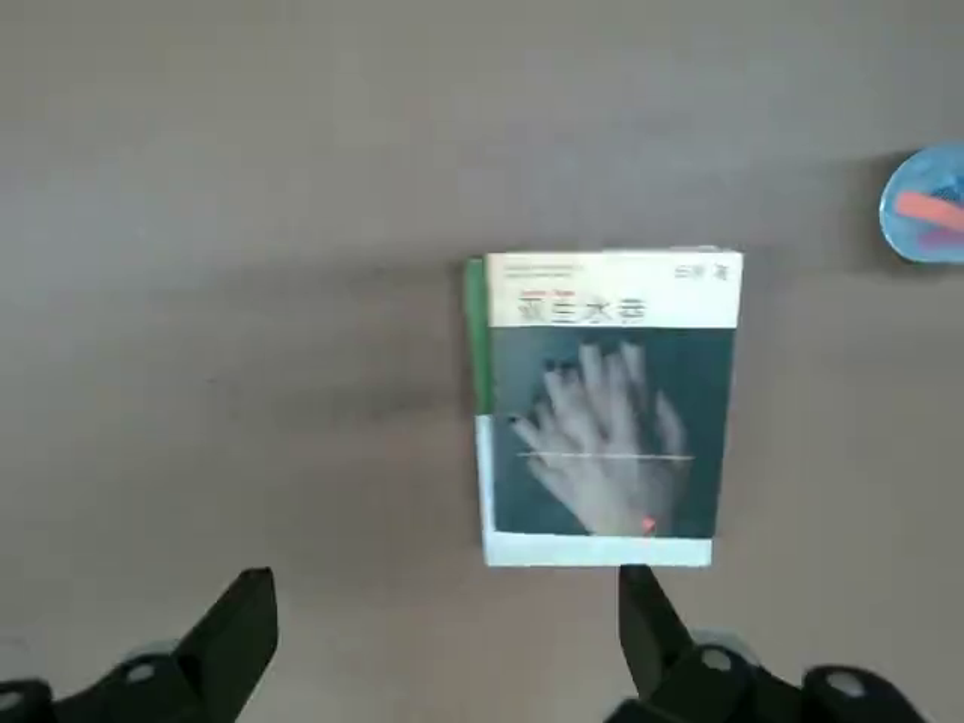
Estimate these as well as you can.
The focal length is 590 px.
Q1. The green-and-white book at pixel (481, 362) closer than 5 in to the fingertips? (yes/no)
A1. No

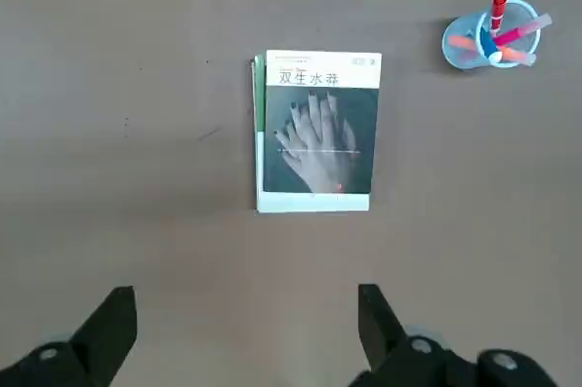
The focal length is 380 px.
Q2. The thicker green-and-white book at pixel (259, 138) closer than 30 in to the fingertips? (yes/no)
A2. Yes

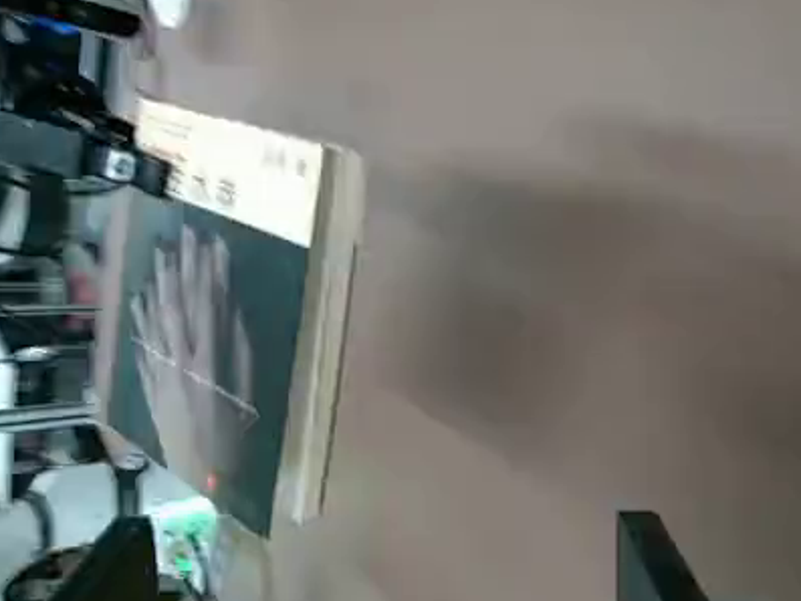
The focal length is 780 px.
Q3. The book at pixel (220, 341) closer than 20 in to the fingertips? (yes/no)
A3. Yes

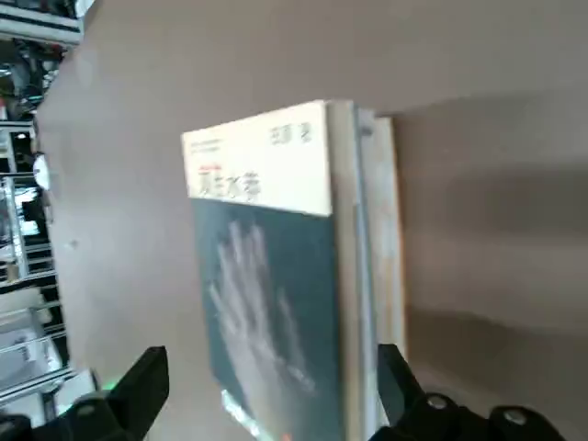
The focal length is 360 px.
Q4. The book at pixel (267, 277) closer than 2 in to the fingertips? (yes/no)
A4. No

